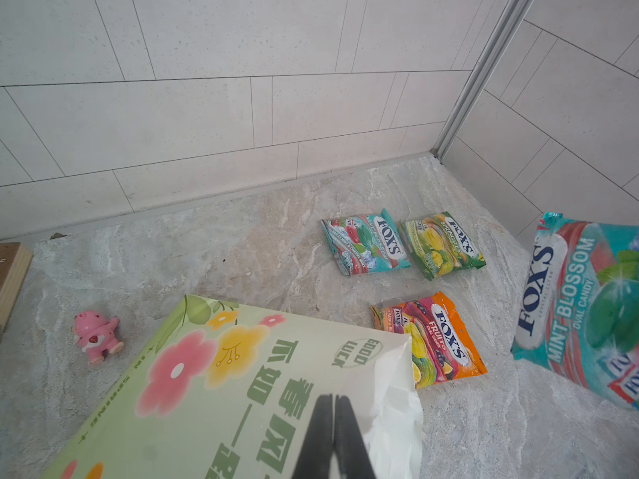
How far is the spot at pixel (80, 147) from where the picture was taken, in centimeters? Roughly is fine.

42 centimeters

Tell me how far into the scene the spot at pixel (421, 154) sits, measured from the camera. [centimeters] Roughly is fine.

77 centimeters

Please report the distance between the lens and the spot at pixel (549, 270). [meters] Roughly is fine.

0.21 meters

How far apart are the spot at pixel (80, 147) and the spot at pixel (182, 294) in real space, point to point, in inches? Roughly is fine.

10 inches

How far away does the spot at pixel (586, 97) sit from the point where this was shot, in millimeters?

517 millimeters

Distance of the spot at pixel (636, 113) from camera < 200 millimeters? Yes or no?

no

